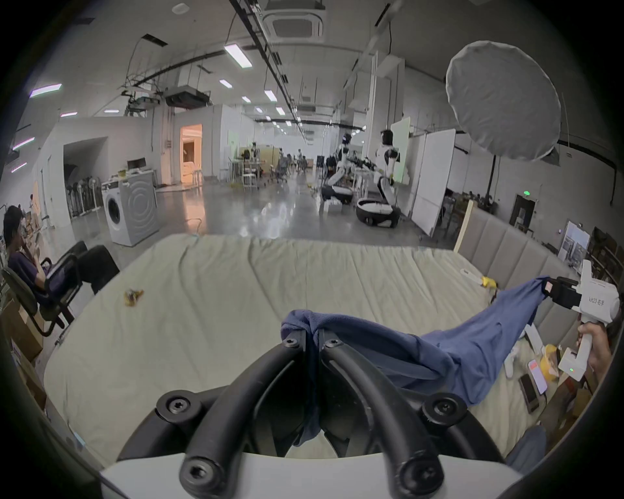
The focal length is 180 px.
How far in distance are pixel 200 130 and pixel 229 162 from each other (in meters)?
1.782

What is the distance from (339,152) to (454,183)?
226.67 inches

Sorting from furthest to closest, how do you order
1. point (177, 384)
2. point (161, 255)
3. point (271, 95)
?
1. point (271, 95)
2. point (161, 255)
3. point (177, 384)

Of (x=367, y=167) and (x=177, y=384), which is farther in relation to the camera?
(x=367, y=167)

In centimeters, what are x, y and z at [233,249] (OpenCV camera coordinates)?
(-38.2, -0.8, 85.0)

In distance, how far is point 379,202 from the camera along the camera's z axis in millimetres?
2827

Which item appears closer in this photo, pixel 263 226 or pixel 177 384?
pixel 177 384

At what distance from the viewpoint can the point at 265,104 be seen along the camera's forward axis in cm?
563.3

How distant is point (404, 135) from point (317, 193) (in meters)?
2.573

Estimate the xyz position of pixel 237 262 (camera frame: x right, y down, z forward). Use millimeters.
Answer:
(-316, 53, 747)

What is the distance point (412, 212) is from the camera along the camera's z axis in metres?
3.248

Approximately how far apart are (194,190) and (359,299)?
580.0cm

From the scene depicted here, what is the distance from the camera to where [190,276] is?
24.57 inches

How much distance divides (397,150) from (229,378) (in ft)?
10.097

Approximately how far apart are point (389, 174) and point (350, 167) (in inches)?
47.80

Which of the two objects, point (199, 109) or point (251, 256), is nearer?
point (251, 256)

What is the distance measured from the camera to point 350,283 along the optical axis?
0.702m

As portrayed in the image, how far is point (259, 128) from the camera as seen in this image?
6049 mm

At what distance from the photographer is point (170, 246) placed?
80.9 centimetres

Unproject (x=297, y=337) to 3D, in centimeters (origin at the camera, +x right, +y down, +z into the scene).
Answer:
(-0.8, 4.9, 9.7)

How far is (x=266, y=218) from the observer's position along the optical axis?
2.869 meters

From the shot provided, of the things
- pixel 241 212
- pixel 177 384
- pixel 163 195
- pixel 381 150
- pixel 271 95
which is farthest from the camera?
pixel 271 95

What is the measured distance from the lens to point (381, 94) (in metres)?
4.142
